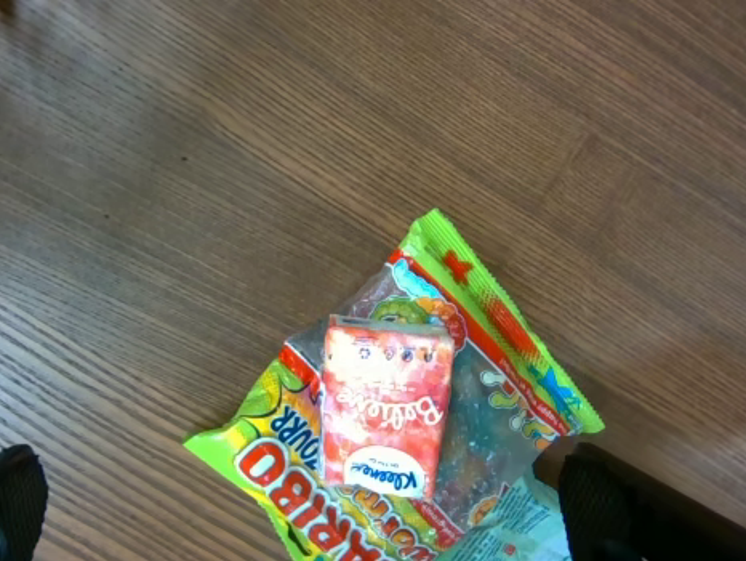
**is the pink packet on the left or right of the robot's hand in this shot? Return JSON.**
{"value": "right"}

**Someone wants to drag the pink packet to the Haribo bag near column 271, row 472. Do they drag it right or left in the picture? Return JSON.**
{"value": "left"}

